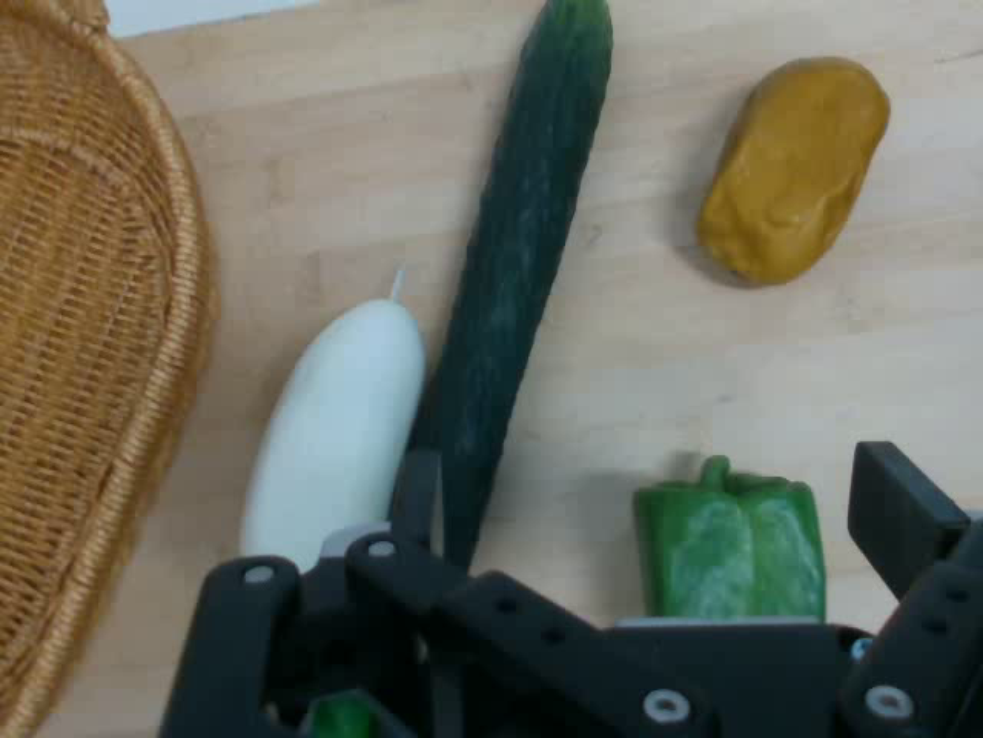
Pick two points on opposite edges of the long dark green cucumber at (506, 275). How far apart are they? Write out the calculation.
Actual size ≈ 3.5 cm
Edge pixels: (464, 264), (550, 288)
Size in pixels = √((550 - 464)² + (288 - 264)²) = 89 px
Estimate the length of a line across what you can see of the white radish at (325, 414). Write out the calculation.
Actual size ≈ 5.0 cm
Edge pixels: (278, 402), (407, 435)
Size in pixels = √((407 - 278)² + (435 - 402)²) = 133 px
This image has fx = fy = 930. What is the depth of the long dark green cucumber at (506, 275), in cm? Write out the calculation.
Depth = focal length × actual size / size in pixels = 930 × 3.5 / 89 = 36.6 cm
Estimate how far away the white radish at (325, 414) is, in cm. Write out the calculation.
Depth = focal length × actual size / size in pixels = 930 × 5.0 / 133 = 35.0 cm
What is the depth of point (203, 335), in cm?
37.2
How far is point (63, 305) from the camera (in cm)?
40.4
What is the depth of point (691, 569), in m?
0.308
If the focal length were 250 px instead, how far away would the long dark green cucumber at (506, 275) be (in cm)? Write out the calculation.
Depth = focal length × actual size / size in pixels = 250 × 3.5 / 89 = 9.8 cm
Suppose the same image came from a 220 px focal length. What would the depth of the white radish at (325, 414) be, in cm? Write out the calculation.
Depth = focal length × actual size / size in pixels = 220 × 5.0 / 133 = 8.3 cm
